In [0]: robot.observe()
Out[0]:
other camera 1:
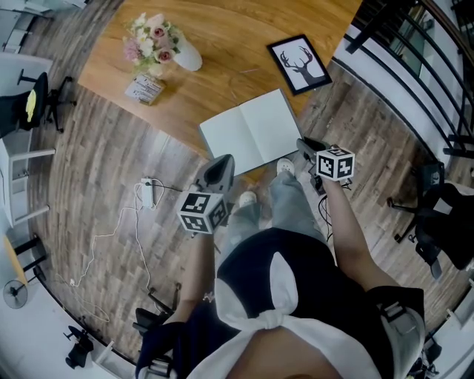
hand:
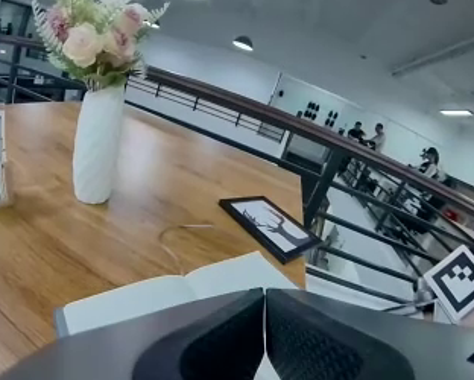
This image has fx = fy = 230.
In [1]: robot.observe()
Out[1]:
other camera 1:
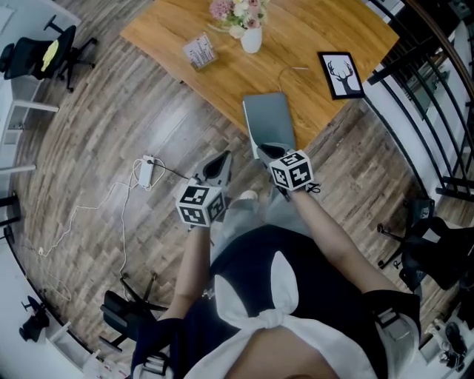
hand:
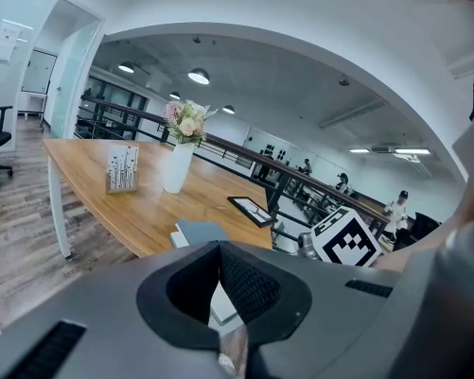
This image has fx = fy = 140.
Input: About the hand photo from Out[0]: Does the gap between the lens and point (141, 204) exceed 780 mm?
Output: nope
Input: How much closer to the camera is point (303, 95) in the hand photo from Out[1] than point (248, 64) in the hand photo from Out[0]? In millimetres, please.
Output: 1459
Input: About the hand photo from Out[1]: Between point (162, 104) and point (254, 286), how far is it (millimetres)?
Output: 7182
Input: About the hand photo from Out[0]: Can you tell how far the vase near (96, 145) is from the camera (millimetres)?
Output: 319
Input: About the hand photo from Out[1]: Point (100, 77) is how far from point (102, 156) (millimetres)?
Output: 5645
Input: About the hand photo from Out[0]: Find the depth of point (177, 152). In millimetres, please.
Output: 730
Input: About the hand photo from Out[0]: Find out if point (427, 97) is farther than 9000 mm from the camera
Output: nope
